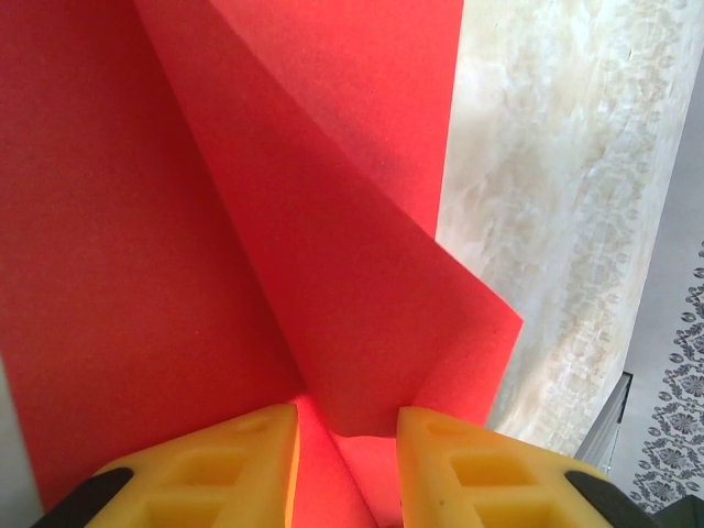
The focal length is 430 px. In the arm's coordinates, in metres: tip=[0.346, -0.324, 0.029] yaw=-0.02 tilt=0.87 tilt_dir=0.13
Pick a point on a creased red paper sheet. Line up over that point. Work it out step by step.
Creased red paper sheet: at (135, 297)
Going straight down, the gripper lands at: (339, 420)
Offset right in the image ≈ -0.036 m
Offset up in the image ≈ 0.038 m
Image right, in the arm's axes = (cos(yaw), sin(yaw)) = (cos(-0.02), sin(-0.02)) = (1.000, -0.020)
Image up, in the arm's axes = (-sin(yaw), cos(yaw)) = (0.020, 1.000)
Move = offset right * image right + offset up * image up = -0.036 * (1.000, -0.020) + 0.038 * (0.020, 1.000) = (-0.035, 0.039) m
New position = tip + move = (0.346, -0.324) + (-0.035, 0.039) = (0.311, -0.285) m
Length of the move = sqrt((-0.035)^2 + 0.039^2) = 0.052 m
Lined up before moving (within 0.02 m)? 0.052 >= 0.02, so no
